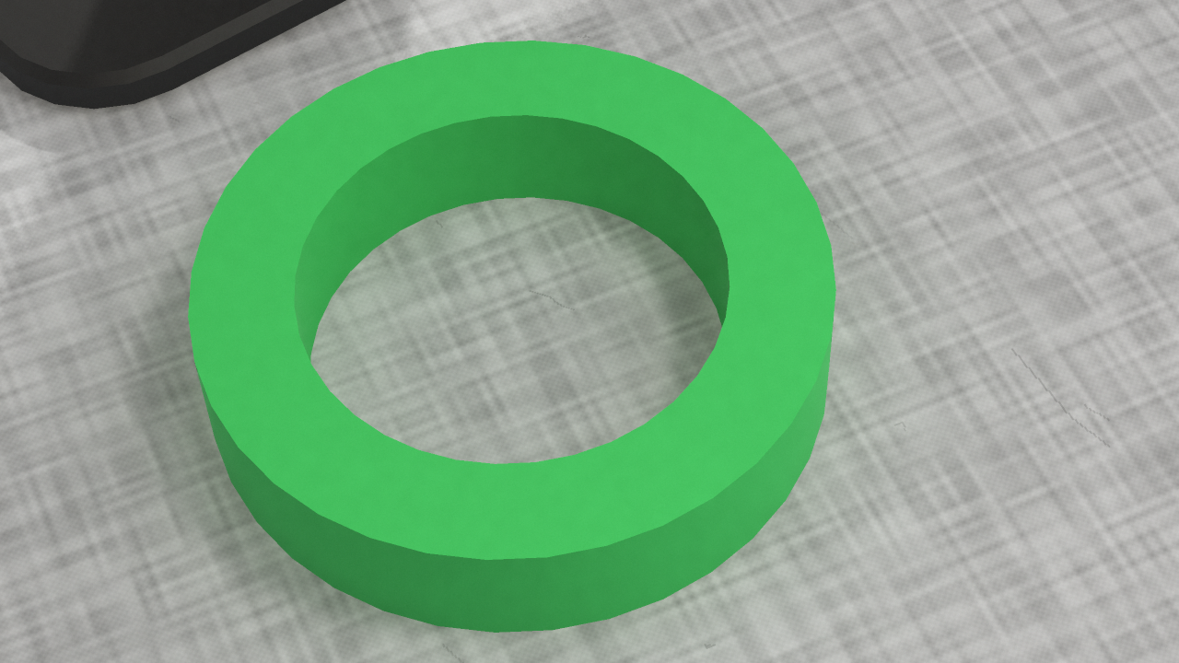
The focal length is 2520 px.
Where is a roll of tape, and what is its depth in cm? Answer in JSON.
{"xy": [527, 516], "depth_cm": 41.2}
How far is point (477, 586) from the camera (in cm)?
41.5
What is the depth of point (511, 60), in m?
0.470
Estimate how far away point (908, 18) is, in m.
0.506
